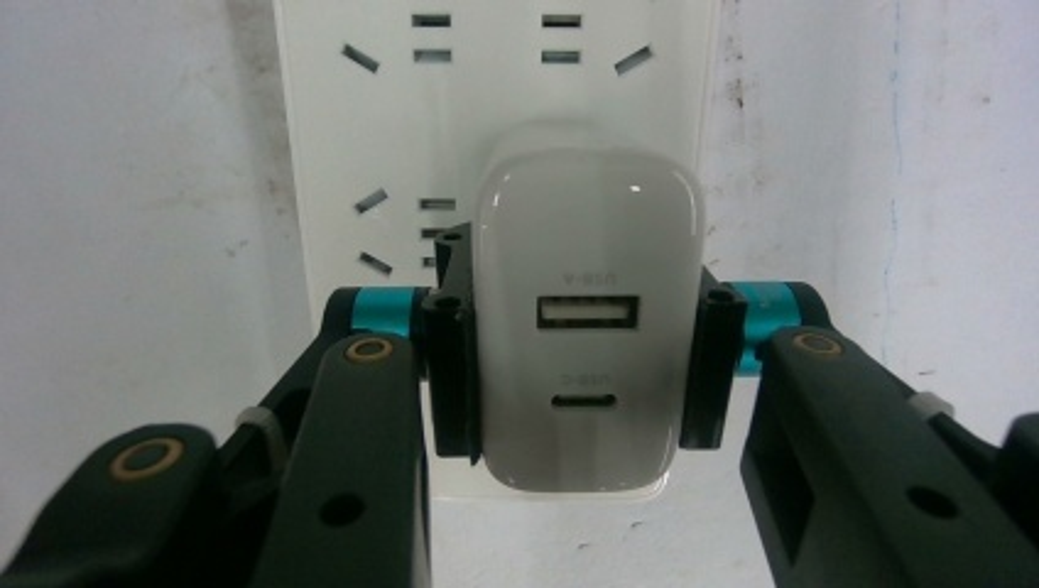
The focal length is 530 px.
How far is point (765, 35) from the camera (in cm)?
12.9
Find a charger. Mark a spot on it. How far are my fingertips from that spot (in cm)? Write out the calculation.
Where the fingertips would meet: at (561, 324), depth: about 11.2 cm
Charger: at (589, 211), depth: about 7.9 cm
Ahead = object depth - fingertip depth = 7.9 - 11.2 = -3.3 cm
Right of the fingertips: about 0.2 cm
Down from the fingertips: about -1.9 cm
Straight-line distance = sqrt(ahead^2 + right^2 + down^2) = sqrt((-3.3)^2 + 0.2^2 + (-1.9)^2) = 3.8 cm
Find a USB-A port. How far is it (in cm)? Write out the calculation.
Location: (564, 312)
Edge pixels: (537, 312), (635, 312)
Apparent span = 635 - 537 = 98 px
True span: about 1.6 cm
Depth = focal length * true span / apparent span = 530 * 1.6 / 98 = 8.7 cm
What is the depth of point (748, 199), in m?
0.14
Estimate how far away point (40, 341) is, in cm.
15.8
